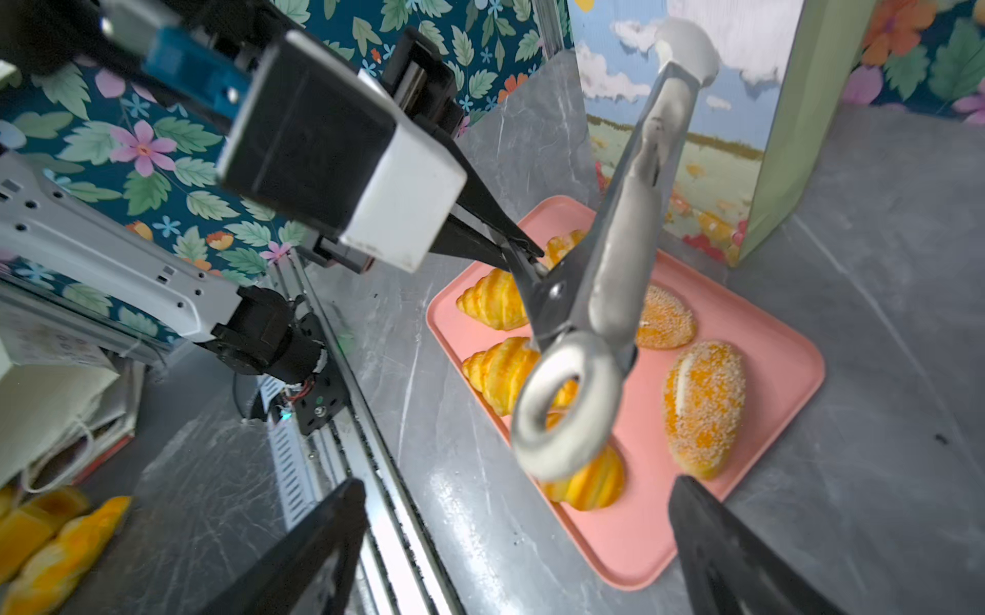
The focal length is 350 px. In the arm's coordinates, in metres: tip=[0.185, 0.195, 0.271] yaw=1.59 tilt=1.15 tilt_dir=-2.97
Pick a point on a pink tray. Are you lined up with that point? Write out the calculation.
Pink tray: at (624, 536)
Where the gripper would land if it went straight down: (611, 552)
Gap right in the image ≈ 0.012 m
Gap up in the image ≈ 0.010 m
Image right, in the arm's axes = (cos(yaw), sin(yaw)) = (cos(1.59), sin(1.59)) = (-0.019, 1.000)
Image up, in the arm's axes = (-sin(yaw), cos(yaw)) = (-1.000, -0.019)
Move = gap right · image right + gap up · image up = 0.012 · (-0.019, 1.000) + 0.010 · (-1.000, -0.019) = (-0.010, 0.012) m
Target = tip + move = (0.185, 0.195) + (-0.010, 0.012) = (0.175, 0.207) m
Length of the move = √((-0.010)² + 0.012²) = 0.016 m
Lined up (within 0.02 m)? 0.016 < 0.02, so yes
